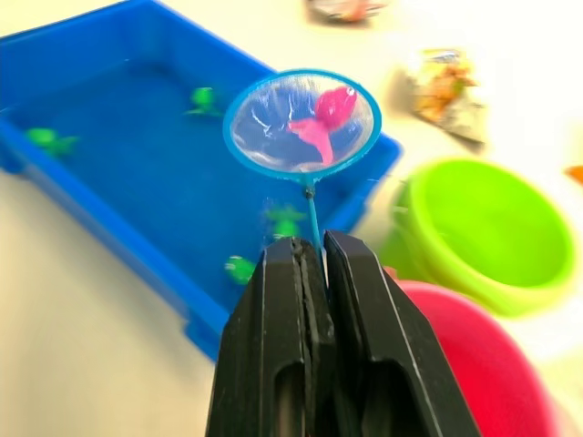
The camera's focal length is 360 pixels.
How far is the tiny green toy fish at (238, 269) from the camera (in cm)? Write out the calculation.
Real span: about 1.8 cm
Opposite edges: (233, 280), (244, 258)
Apparent span = sqrt((244 - 233)^2 + (280 - 258)^2) = 25 px
Distance = focal length * real span / apparent span = 360 * 1.8 / 25 = 25.9 cm
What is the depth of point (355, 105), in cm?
17.8
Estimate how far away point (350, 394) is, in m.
0.06
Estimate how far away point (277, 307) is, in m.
0.06
